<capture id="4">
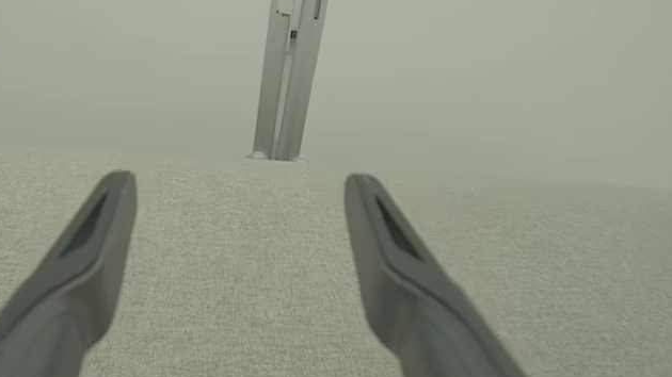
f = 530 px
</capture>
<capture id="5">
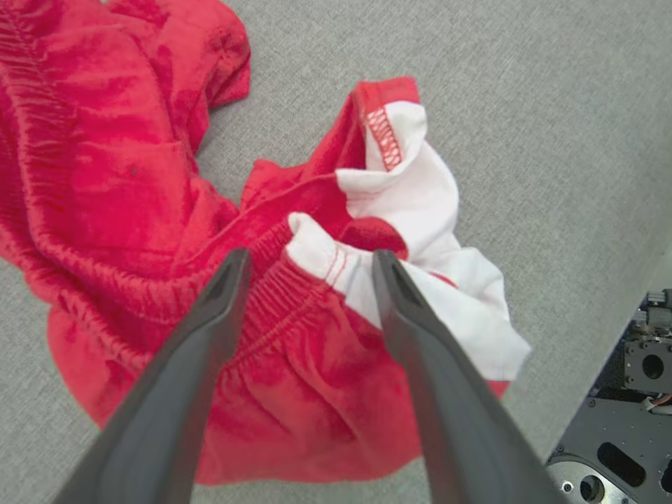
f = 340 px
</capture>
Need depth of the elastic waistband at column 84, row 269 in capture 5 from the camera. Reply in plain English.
Roughly 3.8 inches from the viewpoint.
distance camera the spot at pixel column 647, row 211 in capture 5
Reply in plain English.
Its depth is about 7.4 inches.
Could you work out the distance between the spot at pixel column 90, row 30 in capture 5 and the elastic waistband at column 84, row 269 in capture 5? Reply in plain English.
3.9 inches
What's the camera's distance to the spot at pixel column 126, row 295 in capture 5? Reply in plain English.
Roughly 3.9 inches.
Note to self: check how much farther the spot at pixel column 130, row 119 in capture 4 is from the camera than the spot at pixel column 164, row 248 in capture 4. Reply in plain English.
The gap is 17.1 inches.
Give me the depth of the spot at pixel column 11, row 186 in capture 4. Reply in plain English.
Roughly 14.9 inches.
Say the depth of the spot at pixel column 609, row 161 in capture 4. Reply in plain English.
Close to 40.9 inches.
